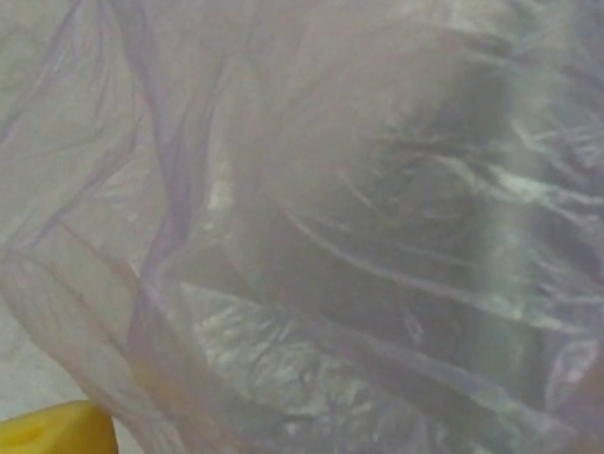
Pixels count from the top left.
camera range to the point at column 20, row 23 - 33.2 centimeters
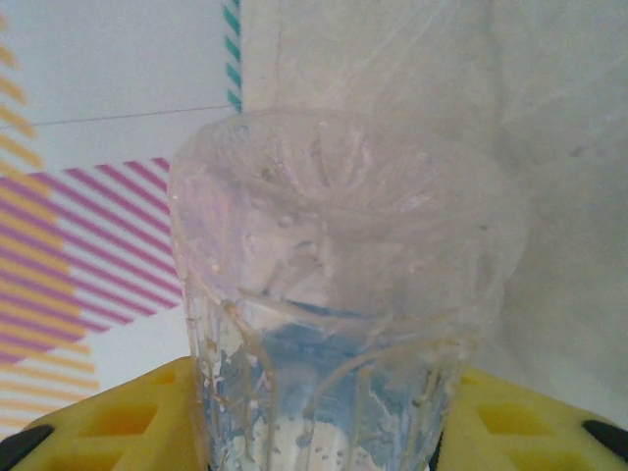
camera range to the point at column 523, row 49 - 8.4 centimeters
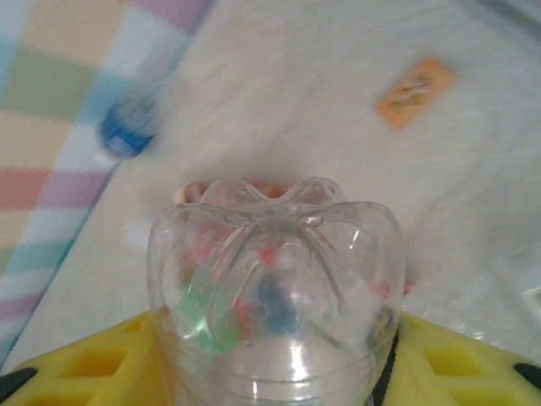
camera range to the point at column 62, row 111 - 42.7 centimeters
